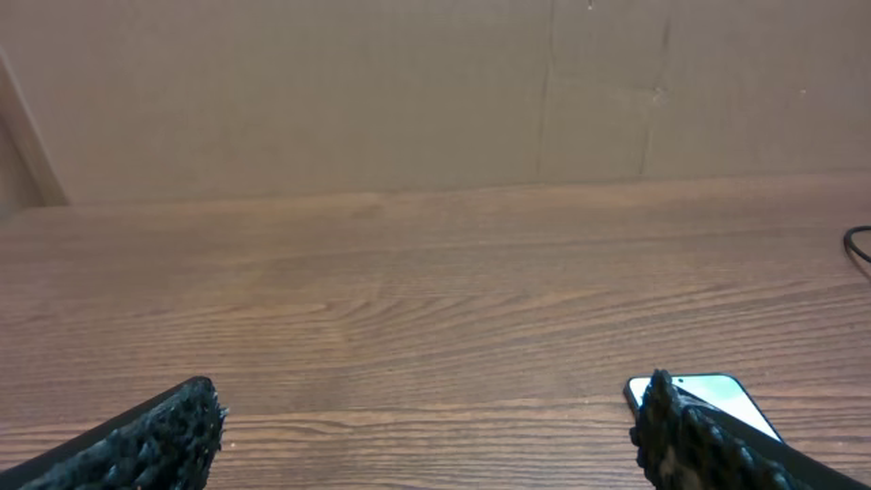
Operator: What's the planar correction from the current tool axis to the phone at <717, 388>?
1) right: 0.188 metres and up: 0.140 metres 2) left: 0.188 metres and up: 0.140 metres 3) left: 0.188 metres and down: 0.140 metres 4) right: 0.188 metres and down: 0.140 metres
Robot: 4) right: 0.188 metres and down: 0.140 metres
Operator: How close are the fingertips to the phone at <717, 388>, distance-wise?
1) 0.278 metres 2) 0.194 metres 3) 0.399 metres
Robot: 1) 0.278 metres
